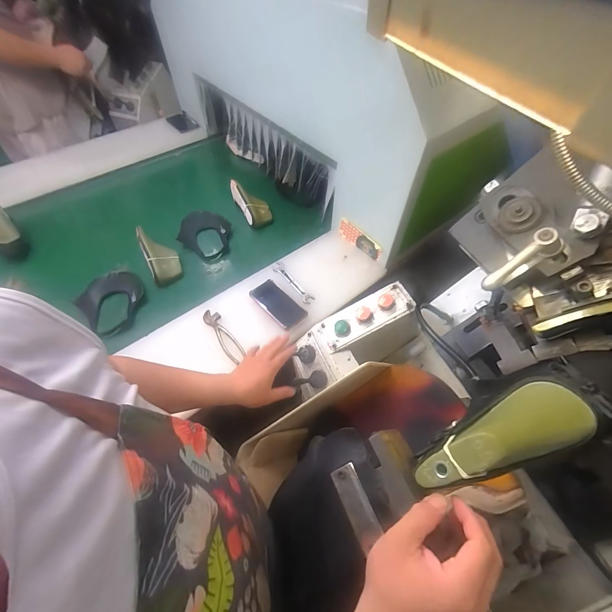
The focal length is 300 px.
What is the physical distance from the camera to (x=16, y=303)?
254mm

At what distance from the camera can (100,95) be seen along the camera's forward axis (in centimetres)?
137.9

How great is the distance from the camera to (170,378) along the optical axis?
531 millimetres

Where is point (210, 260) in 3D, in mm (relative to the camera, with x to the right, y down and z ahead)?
(-312, -150, 996)

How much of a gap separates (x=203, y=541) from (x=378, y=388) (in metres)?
0.411

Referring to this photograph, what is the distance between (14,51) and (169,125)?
50.2cm

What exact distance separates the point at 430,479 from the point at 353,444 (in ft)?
0.287

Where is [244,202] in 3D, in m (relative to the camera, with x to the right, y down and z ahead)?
(-0.215, -0.363, 1.062)

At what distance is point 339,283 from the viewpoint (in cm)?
87.5

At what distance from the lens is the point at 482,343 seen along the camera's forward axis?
69.2cm

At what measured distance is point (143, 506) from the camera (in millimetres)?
224

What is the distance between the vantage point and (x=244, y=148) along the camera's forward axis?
1.217m

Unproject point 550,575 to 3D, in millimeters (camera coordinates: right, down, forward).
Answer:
(432, 476, 536)

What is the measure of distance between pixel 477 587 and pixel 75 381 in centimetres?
36.3

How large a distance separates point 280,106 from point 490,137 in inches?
38.56

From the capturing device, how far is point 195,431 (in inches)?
13.72

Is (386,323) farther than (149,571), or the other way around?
(386,323)

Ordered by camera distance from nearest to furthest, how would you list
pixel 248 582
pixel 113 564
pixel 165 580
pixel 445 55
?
pixel 445 55, pixel 113 564, pixel 165 580, pixel 248 582

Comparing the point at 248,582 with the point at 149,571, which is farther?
the point at 248,582

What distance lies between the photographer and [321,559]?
36.2cm

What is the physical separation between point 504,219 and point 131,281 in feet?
3.130

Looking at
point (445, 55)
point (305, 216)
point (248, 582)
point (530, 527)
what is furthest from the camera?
point (305, 216)

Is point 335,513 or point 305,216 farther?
point 305,216
